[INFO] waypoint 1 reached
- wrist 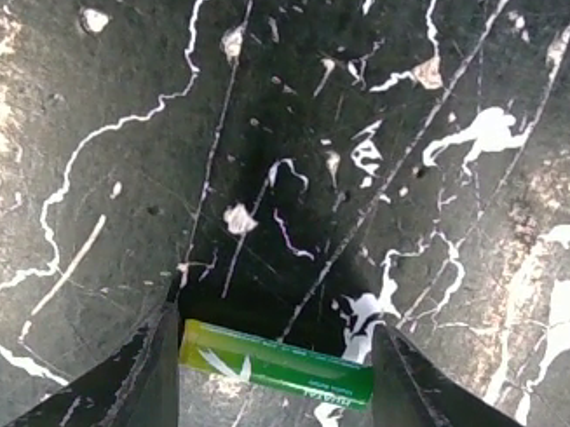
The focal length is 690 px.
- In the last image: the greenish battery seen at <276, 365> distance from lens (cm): 15
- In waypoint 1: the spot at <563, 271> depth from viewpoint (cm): 15
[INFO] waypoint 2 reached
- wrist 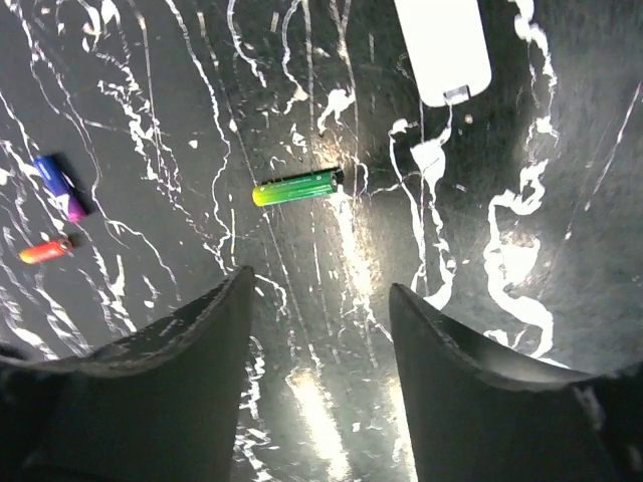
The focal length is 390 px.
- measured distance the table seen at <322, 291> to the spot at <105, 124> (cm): 15
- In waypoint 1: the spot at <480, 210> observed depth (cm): 15
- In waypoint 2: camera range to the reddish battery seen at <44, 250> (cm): 27
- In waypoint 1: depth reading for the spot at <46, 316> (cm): 15
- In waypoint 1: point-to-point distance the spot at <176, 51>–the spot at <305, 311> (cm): 6
